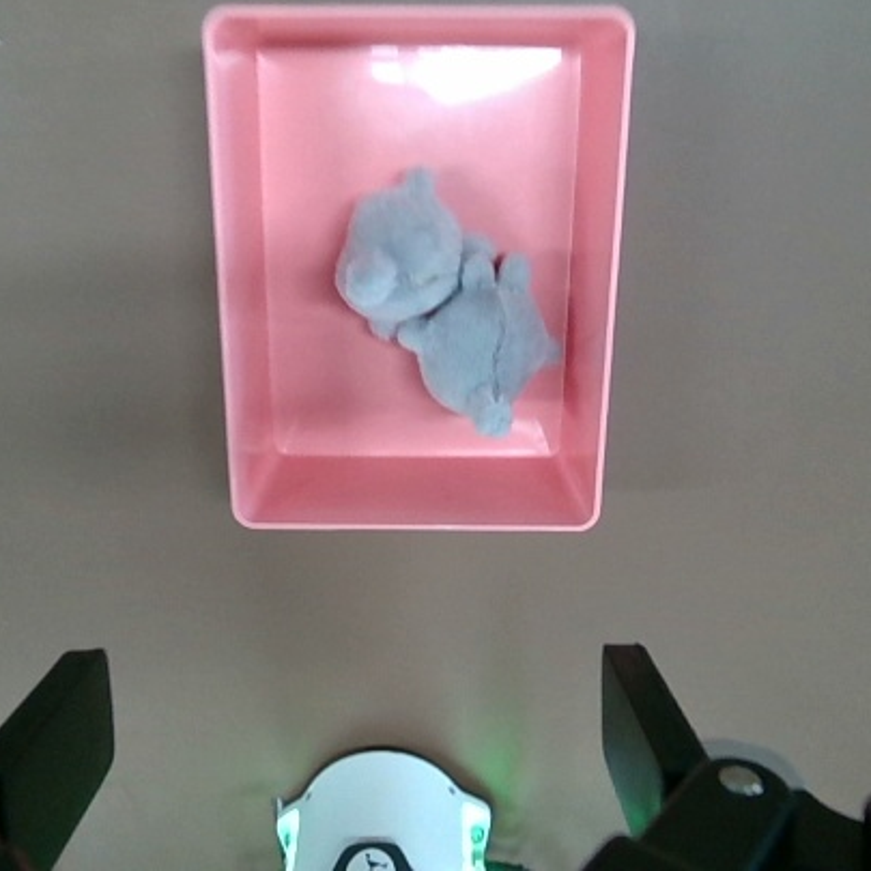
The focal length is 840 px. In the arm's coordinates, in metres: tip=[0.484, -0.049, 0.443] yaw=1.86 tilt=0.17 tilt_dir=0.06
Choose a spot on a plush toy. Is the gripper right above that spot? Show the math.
Plush toy: pixel (435, 297)
Going straight down, the gripper lands at: (411, 282)
Offset right in the image ≈ 0.015 m
Offset up in the image ≈ -0.013 m
Image right, in the arm's axes = (cos(yaw), sin(yaw)) = (cos(1.86), sin(1.86)) = (-0.285, 0.958)
Image up, in the arm's axes = (-sin(yaw), cos(yaw)) = (-0.958, -0.285)
Move = offset right × image right + offset up × image up = 0.015 × (-0.285, 0.958) + (-0.013) × (-0.958, -0.285) = (0.008, 0.018) m
Goal = tip + move = (0.484, -0.049) + (0.008, 0.018) = (0.492, -0.031) m
Length of the move = √(0.008² + 0.018²) = 0.01970 m
Lined up (within 0.02 m)? 0.01970 < 0.02, so yes
